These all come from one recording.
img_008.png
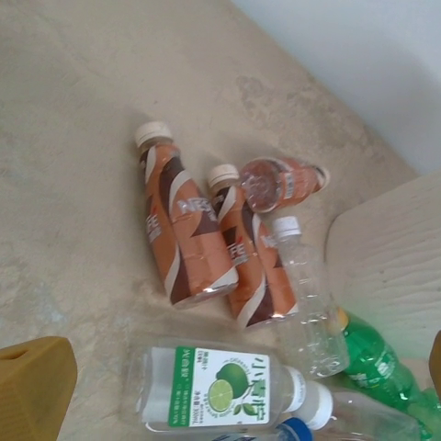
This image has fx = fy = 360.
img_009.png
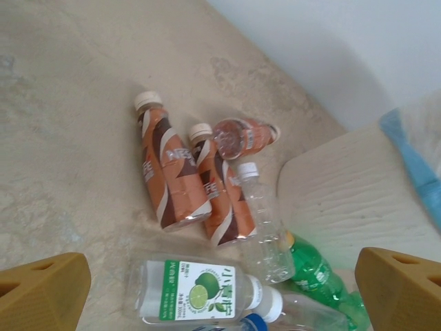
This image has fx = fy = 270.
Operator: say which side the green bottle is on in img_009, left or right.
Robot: right
